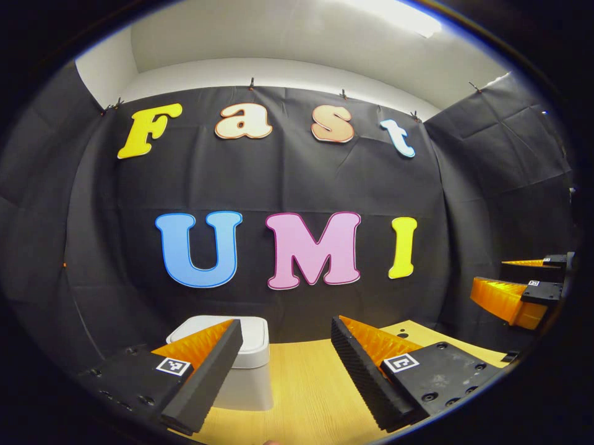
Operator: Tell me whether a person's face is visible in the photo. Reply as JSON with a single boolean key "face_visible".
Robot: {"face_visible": false}
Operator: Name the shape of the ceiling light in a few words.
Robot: long, narrow strip
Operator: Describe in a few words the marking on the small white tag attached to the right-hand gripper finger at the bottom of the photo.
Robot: black-and-white square fiducial pattern
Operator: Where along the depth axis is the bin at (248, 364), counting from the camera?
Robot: 27.9 cm
